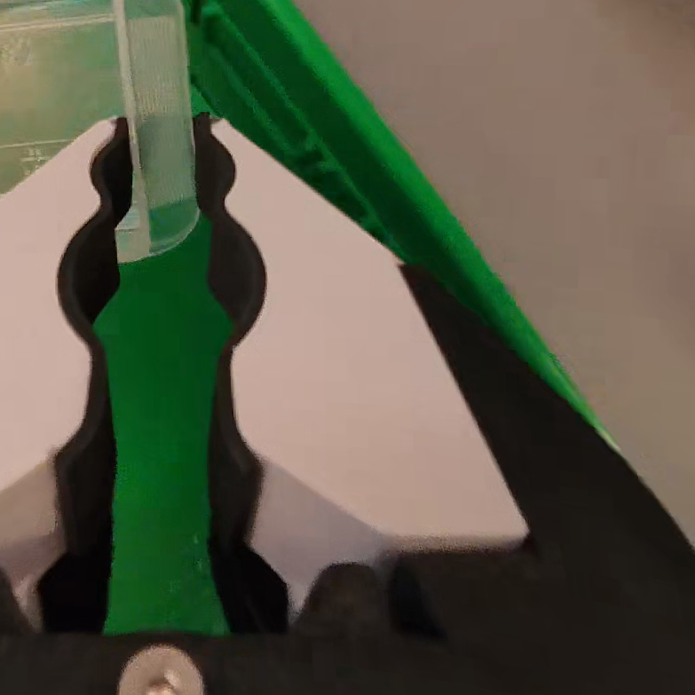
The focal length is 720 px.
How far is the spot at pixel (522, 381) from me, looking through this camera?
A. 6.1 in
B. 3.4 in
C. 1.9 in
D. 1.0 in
B
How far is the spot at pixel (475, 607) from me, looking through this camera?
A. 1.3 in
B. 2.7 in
B
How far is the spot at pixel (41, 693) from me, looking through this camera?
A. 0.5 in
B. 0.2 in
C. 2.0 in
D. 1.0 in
C
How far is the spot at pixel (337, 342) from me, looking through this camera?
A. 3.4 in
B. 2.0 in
A
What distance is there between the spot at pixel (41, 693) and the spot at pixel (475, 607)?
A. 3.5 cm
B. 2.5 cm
A
